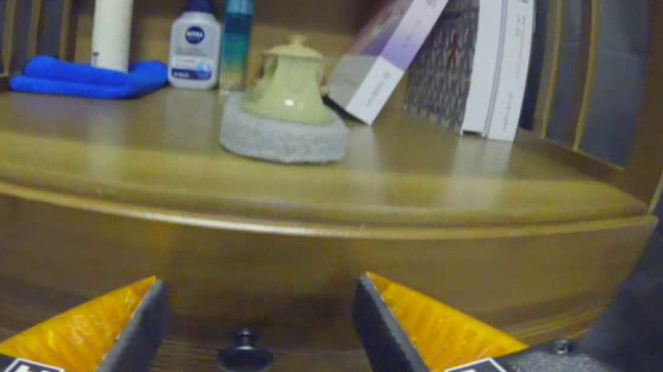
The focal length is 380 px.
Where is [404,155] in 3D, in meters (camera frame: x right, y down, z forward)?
(0.050, -0.023, 0.257)

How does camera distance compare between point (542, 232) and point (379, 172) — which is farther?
point (379, 172)

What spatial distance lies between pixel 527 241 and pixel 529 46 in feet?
0.89

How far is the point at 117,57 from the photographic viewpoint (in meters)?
0.35

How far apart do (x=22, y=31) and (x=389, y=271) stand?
16.67 inches

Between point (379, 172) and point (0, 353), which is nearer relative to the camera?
point (0, 353)

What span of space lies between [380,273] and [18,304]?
18.0cm

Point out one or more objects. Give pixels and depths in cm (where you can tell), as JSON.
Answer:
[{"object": "green lidded pot", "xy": [288, 83], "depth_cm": 20.3}, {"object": "countertop", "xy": [112, 157], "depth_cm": 16.5}, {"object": "small dark round knob", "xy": [246, 350]}, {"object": "white pump bottle", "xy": [112, 7], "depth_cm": 32.3}, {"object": "folded blue cloth", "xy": [85, 77], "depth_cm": 29.3}]

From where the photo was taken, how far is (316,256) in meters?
0.15

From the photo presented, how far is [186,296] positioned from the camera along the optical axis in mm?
149

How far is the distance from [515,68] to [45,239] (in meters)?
0.41

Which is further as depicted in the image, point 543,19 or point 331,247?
point 543,19

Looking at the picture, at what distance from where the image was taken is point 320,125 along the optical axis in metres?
0.20

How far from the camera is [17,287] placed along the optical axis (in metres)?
0.14

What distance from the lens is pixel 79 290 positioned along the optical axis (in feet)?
0.46

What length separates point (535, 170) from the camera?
26.1 centimetres

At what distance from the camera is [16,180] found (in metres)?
0.12

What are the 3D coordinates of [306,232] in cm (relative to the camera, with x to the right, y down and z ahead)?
(-0.9, 2.1, 14.8)
